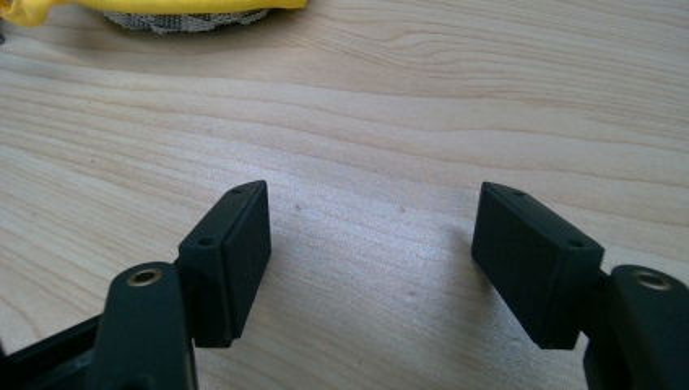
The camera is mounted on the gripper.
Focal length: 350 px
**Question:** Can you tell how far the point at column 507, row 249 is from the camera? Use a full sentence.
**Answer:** Seen from the camera, the point at column 507, row 249 lies at a depth of 7.8 cm.

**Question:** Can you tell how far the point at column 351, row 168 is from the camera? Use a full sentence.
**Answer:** Seen from the camera, the point at column 351, row 168 lies at a depth of 12.3 cm.

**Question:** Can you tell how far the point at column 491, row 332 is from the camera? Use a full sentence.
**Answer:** Seen from the camera, the point at column 491, row 332 lies at a depth of 9.7 cm.

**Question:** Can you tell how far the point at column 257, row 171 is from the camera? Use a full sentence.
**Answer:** Seen from the camera, the point at column 257, row 171 lies at a depth of 12.2 cm.

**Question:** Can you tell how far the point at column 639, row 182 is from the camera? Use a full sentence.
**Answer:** Seen from the camera, the point at column 639, row 182 lies at a depth of 12.1 cm.

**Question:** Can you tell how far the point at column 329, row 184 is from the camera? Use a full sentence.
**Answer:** Seen from the camera, the point at column 329, row 184 lies at a depth of 11.9 cm.

